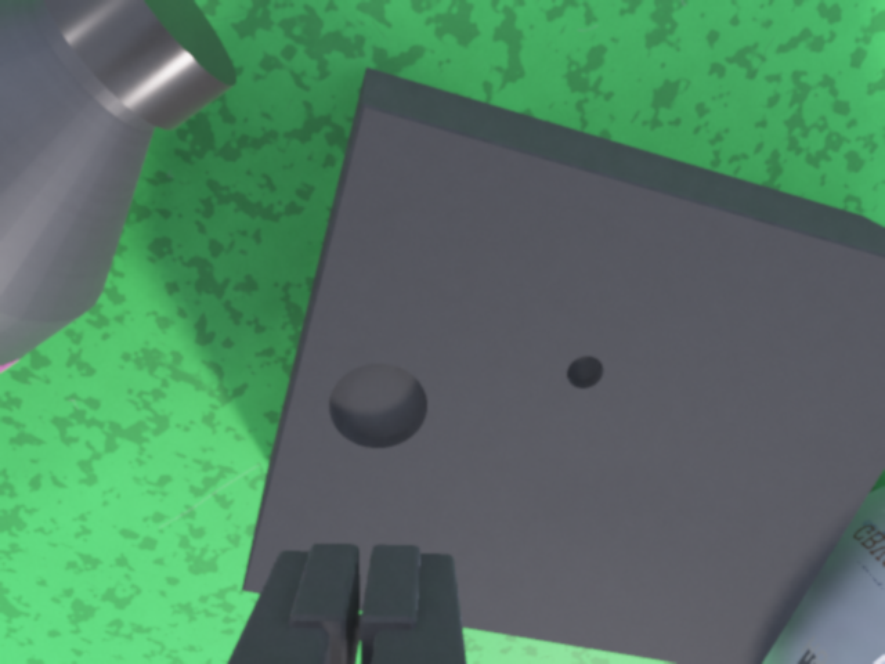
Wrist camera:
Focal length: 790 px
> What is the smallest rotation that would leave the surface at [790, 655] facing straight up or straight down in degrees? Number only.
81
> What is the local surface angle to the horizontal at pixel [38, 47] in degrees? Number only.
39
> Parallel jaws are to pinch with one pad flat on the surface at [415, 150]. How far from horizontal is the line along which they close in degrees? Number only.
90
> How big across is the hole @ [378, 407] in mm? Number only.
18
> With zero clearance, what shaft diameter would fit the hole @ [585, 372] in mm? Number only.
7
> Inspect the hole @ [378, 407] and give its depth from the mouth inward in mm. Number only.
4
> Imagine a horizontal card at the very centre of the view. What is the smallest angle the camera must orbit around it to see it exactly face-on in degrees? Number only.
26
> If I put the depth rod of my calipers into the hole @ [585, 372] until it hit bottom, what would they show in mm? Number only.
3
